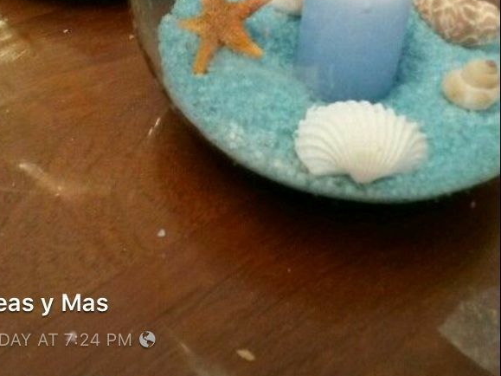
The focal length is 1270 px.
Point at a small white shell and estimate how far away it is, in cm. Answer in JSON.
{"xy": [358, 141], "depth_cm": 45.1}
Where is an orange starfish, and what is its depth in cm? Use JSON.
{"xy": [225, 26], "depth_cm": 48.5}
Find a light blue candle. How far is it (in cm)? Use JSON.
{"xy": [355, 21], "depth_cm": 47.7}
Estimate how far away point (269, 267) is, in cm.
46.5
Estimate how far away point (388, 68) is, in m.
0.48
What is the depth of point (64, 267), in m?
0.46
